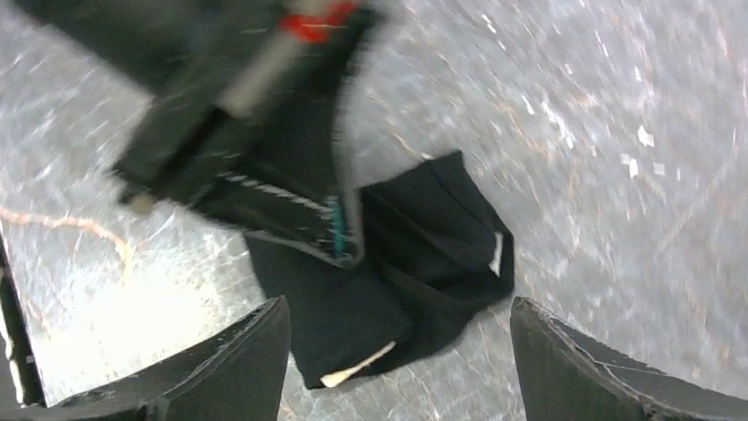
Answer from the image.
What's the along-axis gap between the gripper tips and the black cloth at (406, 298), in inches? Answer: 2.0in.
